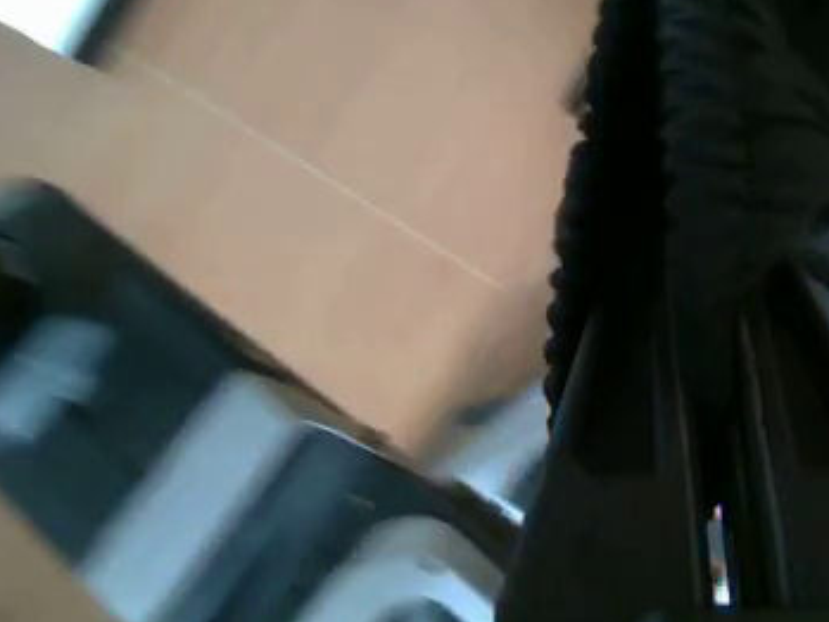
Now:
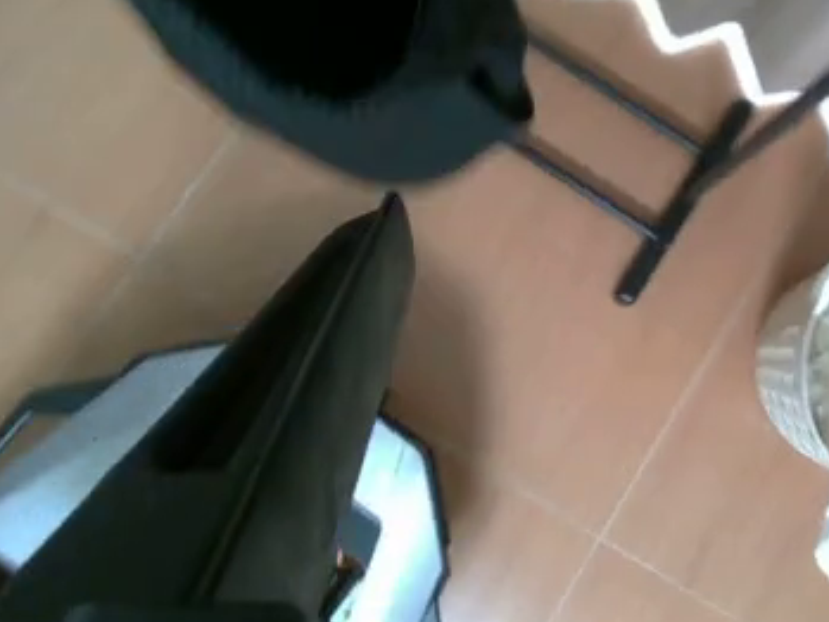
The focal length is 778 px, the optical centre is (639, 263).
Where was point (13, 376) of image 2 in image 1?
[433, 395]
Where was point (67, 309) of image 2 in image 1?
[469, 340]
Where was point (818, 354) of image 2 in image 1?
out of view
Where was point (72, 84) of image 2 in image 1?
[464, 155]
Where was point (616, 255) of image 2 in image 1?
out of view
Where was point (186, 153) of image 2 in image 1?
[550, 203]
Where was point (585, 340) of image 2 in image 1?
out of view
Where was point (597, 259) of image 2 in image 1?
out of view
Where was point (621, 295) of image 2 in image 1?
out of view
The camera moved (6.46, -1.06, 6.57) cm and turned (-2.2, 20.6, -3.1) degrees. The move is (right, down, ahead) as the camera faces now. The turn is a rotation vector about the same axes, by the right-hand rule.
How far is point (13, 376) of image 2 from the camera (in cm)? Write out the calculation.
In image 1: (433, 395)
Lens distortion: too large to triangulate
Estimated depth ≈ 110.7 cm
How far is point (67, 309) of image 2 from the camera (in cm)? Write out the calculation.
In image 1: (469, 340)
Lens distortion: too large to triangulate
Estimated depth ≈ 113.0 cm
